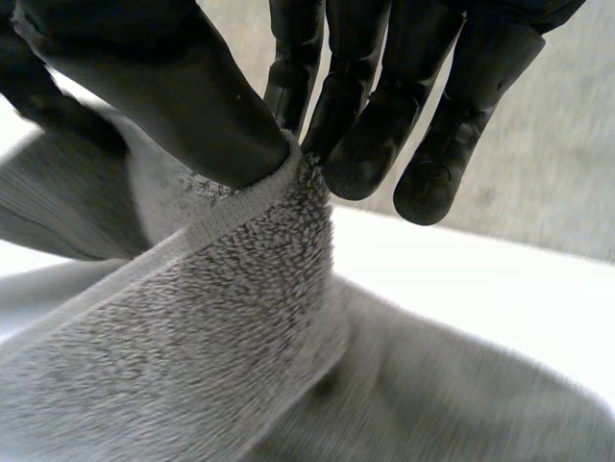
- depth of the spot at <239, 19> (inches): 31
- distance between the spot at <239, 19> and the spot at <412, 229> (inches): 22
- the spot at <388, 243> distance from viewpoint (inches): 24
- the spot at <551, 152> camera distance (inches): 23
- the spot at <556, 156> to the spot at <388, 243> straight line (inches): 11
- estimated 3D distance, the spot at <388, 192> to the spot at <551, 152> (inches): 11
- the spot at <556, 156> camera distance (inches): 23
